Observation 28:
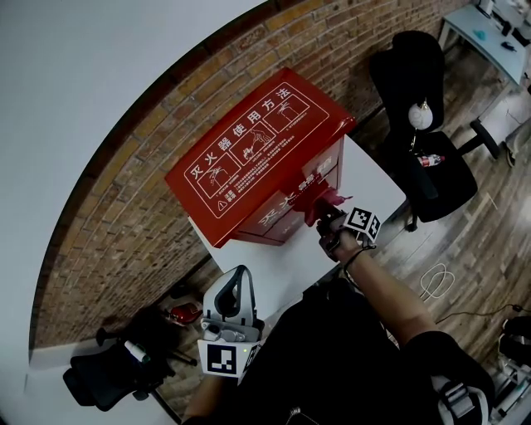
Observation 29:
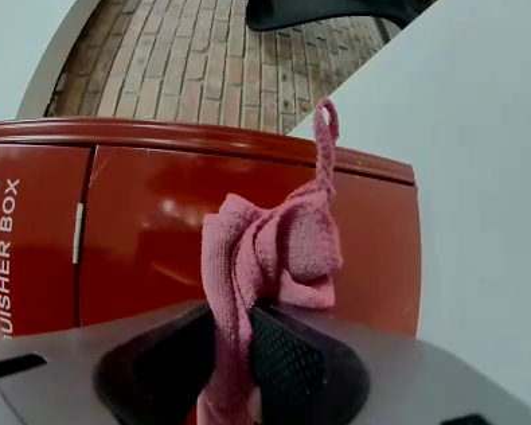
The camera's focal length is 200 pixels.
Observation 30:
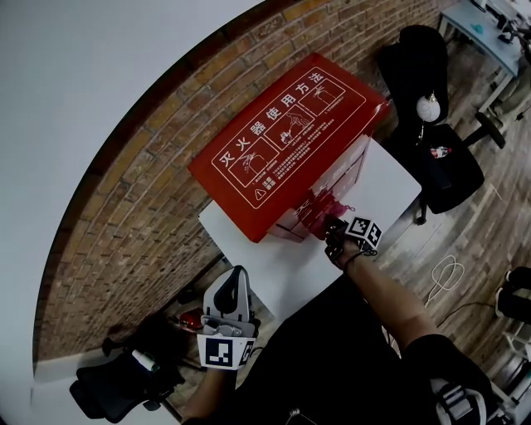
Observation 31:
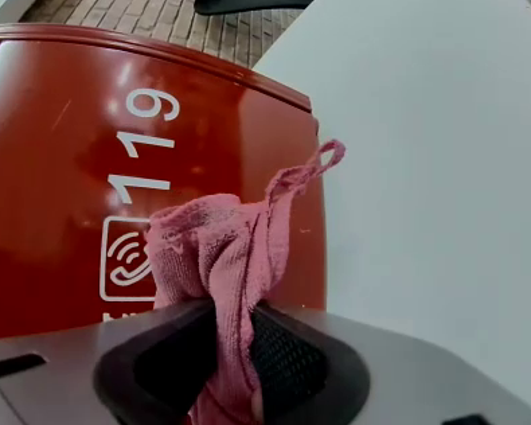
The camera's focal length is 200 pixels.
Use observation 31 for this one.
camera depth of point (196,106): 4.9 in.
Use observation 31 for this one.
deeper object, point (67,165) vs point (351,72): Point (351,72).
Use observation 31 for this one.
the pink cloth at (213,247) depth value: 3.9 in.
